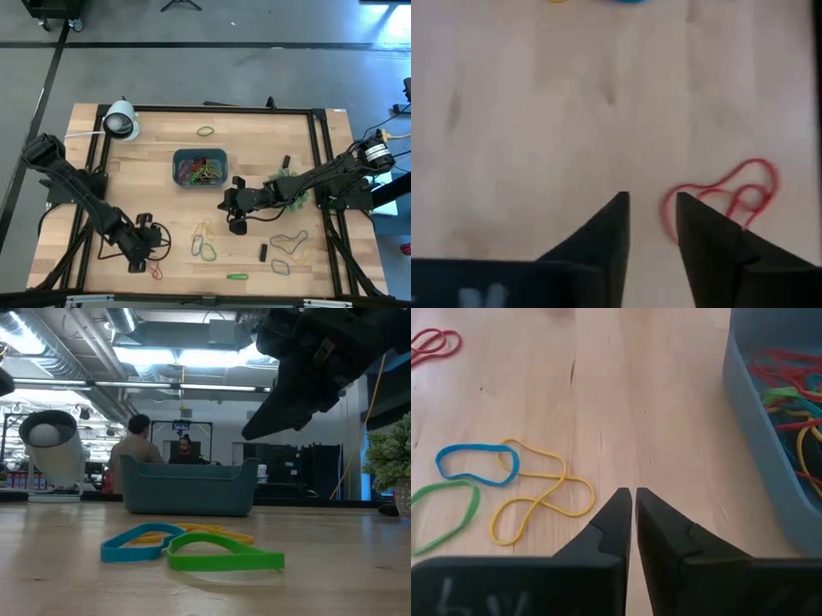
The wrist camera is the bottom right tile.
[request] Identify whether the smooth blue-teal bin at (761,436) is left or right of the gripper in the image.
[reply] right
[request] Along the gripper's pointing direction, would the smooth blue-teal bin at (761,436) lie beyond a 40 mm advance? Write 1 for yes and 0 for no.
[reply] 1
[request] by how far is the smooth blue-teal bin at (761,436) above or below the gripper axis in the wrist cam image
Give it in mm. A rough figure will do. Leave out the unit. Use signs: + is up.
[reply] 8
